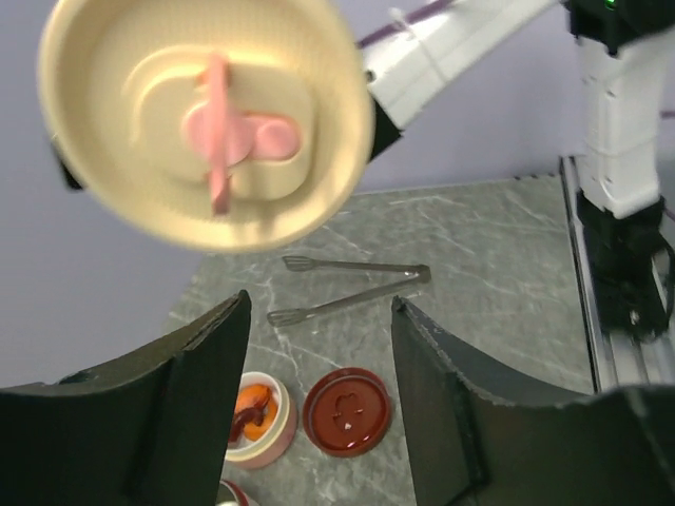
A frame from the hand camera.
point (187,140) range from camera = 14.7 centimetres.
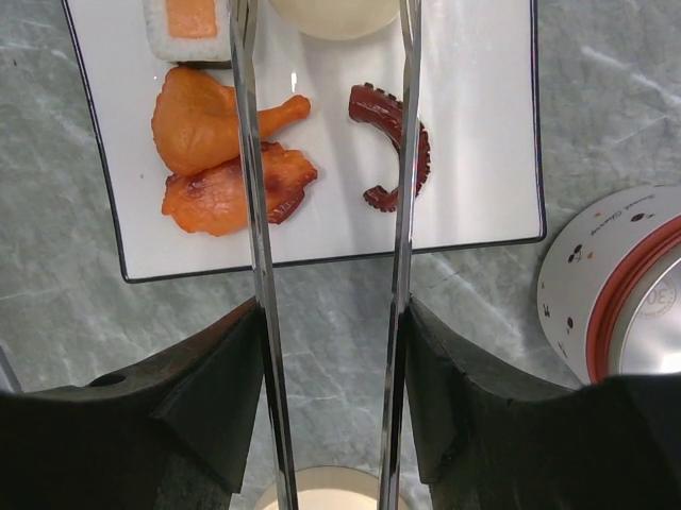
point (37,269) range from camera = 24.4 centimetres.
